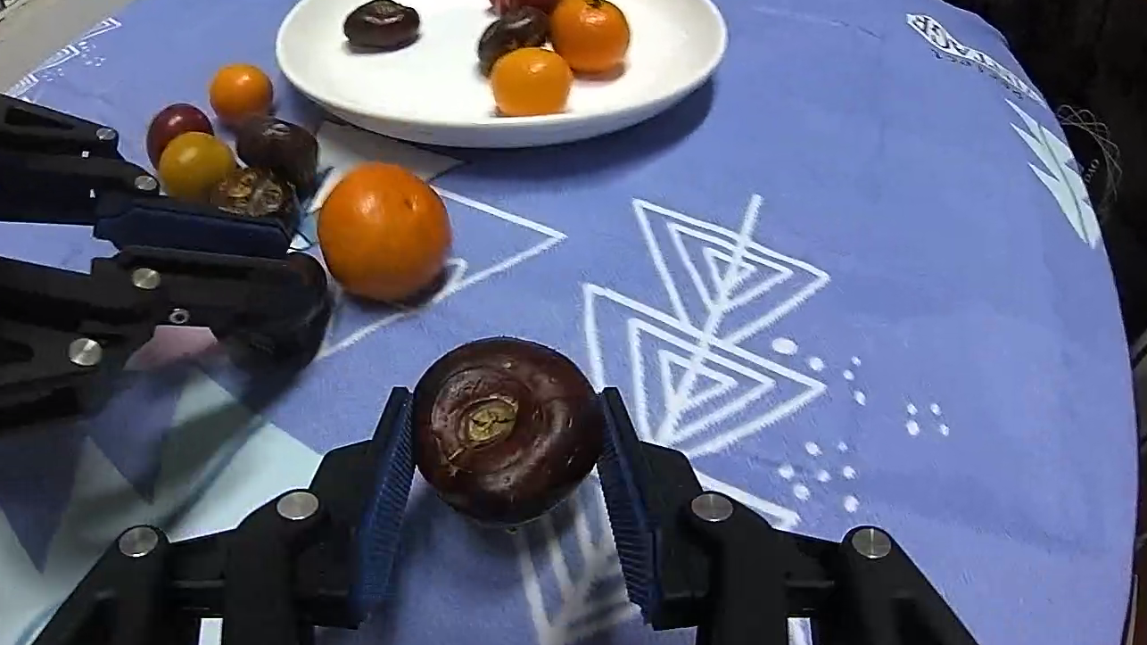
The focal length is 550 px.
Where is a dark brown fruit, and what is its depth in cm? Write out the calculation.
Position in the image: (506, 431)
Endpoints: (437, 492), (569, 360)
Size in pixels = sqrt((569 - 437)**2 + (492 - 360)**2) = 187 px
True size ~ 3.8 cm
Distance = focal length * true size / size in pixels = 550 * 3.8 / 187 = 11.2 cm
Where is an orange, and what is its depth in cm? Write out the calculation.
Position in the image: (382, 230)
Endpoints: (318, 215), (448, 250)
Size in pixels = sqrt((448 - 318)**2 + (250 - 215)**2) = 135 px
True size ~ 4.5 cm
Distance = focal length * true size / size in pixels = 550 * 4.5 / 135 = 18.3 cm
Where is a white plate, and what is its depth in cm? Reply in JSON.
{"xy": [426, 93], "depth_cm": 27.1}
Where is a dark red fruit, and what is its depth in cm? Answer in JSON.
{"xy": [179, 117], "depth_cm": 23.0}
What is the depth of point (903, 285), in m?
0.186
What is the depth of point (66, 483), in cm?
13.5
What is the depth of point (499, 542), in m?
0.135
